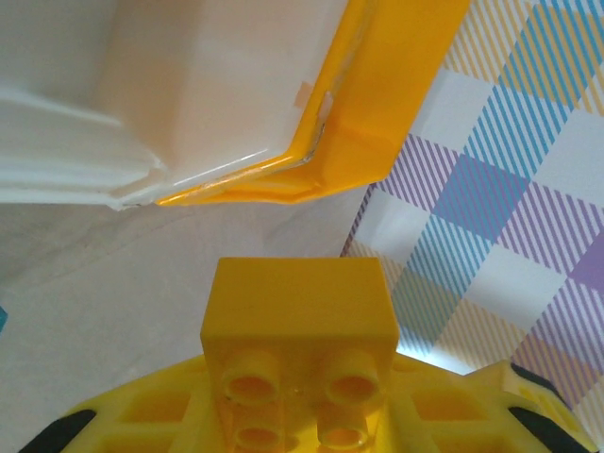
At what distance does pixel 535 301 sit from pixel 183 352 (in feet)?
1.41

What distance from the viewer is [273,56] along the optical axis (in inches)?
4.78

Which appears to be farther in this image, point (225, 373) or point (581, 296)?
point (581, 296)

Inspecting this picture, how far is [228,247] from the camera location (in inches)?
10.34

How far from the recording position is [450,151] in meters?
0.48

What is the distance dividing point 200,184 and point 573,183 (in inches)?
18.14

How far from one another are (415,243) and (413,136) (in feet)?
0.49

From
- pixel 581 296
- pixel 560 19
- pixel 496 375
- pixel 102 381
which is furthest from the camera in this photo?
pixel 581 296

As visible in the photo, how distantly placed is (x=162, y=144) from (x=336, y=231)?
339mm

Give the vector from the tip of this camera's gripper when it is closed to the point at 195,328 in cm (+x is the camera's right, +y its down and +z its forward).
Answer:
(-7.6, 4.0, 18.4)

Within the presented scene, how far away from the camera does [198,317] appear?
0.27 meters

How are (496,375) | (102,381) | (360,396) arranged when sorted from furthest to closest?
(102,381), (496,375), (360,396)

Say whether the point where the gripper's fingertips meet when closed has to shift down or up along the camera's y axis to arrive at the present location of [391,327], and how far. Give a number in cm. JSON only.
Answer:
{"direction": "up", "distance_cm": 1.9}

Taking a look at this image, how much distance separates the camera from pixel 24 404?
0.574 feet

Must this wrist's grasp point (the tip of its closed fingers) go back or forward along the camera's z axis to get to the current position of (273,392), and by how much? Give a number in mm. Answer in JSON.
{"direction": "back", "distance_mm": 32}

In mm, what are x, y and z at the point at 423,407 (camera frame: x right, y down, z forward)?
(24, 34, 69)

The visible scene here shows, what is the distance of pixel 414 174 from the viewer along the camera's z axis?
1.677 ft

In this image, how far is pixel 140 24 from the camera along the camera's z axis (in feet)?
0.41

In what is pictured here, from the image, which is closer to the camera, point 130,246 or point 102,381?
point 130,246

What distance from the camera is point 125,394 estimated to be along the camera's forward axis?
0.220 ft

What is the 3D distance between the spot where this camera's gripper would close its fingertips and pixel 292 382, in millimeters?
29

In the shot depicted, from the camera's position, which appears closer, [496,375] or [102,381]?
[496,375]

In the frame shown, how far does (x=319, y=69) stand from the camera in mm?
104

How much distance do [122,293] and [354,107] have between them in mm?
167

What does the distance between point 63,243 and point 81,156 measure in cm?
7.0

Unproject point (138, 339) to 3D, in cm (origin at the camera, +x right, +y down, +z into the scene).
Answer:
(-9.7, 6.8, 22.5)

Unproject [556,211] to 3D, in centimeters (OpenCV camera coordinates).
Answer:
(30.8, -1.9, 43.4)
